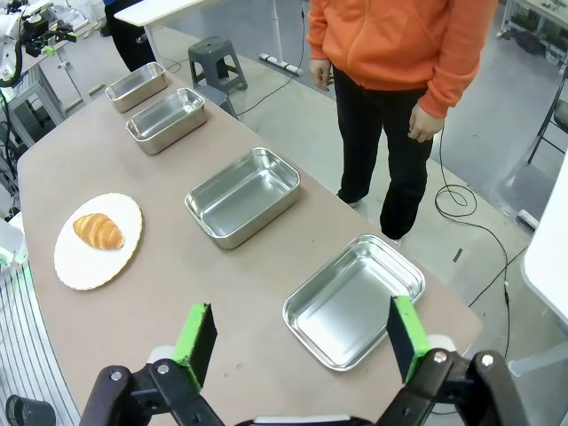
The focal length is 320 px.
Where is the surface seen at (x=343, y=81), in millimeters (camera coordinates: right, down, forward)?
(190, -443, 947)

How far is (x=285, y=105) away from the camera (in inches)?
82.74

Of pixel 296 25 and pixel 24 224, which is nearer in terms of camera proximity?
pixel 24 224

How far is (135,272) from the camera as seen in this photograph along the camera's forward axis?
1.726ft

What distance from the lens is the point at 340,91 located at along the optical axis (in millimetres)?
1011

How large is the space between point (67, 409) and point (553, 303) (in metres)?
1.001

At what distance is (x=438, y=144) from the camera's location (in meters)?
1.751

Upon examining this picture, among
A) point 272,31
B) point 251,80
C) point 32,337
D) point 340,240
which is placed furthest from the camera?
point 272,31

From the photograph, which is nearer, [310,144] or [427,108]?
[427,108]

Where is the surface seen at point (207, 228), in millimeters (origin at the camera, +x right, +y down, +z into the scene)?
(-127, 15, 517)

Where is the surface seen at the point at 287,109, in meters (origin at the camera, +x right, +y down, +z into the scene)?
(0.018, -0.744, 2.077)

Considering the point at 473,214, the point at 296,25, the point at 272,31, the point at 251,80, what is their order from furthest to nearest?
the point at 296,25 > the point at 272,31 > the point at 251,80 > the point at 473,214

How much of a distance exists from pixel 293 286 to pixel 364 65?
53.9cm

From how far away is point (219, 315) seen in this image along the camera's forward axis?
0.470 metres

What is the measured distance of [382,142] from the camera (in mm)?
1813

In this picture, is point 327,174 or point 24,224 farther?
point 327,174

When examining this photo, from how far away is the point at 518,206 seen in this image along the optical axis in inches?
57.22

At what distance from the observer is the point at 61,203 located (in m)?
0.650

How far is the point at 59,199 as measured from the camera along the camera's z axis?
2.166ft

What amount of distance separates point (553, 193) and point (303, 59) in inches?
90.28

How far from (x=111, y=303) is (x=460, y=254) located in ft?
4.764

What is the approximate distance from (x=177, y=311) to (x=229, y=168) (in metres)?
0.266

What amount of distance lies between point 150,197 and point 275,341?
0.389 m
